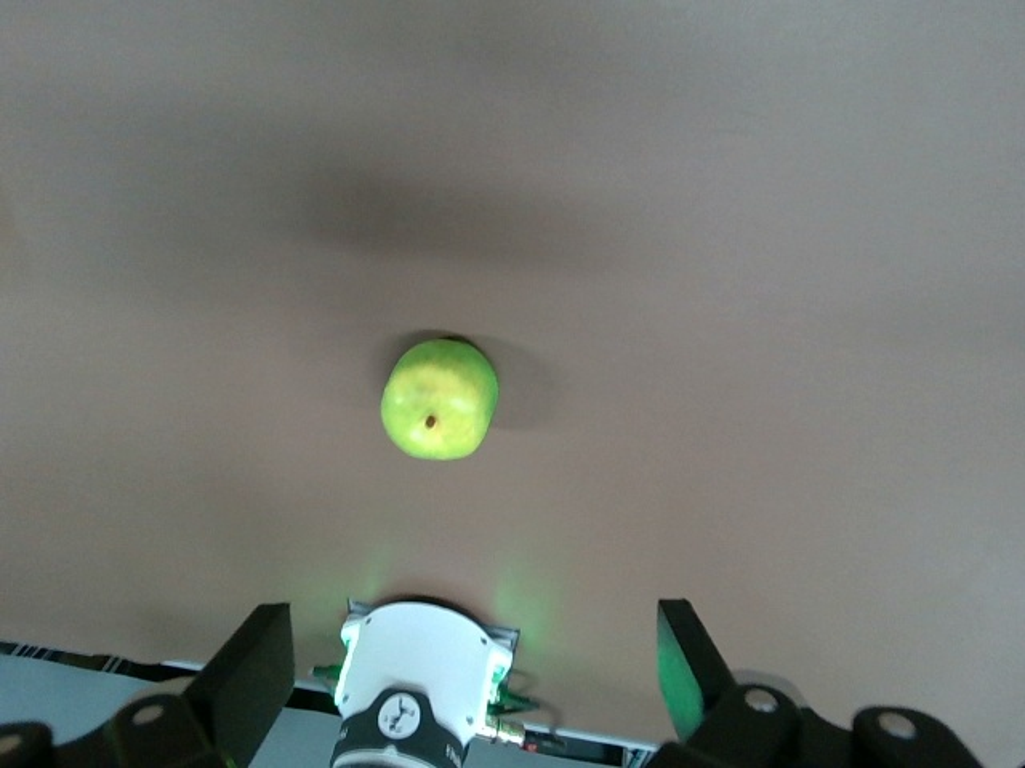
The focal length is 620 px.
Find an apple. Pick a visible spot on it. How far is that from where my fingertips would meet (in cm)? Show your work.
Where the fingertips would meet: pixel (475, 612), depth ≈ 16.4 cm
Apple: pixel (439, 397), depth ≈ 40.1 cm
Ahead = object depth - fingertip depth = 40.1 - 16.4 = 23.7 cm
Right of the fingertips ≈ -3.9 cm
Down from the fingertips ≈ -5.3 cm
Total distance = √(ahead² + right² + down²) = √(23.7² + (-3.9)² + (-5.3)²) = 24.6 cm
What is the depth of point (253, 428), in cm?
52.3
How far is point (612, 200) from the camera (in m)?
0.372
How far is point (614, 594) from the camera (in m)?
0.599
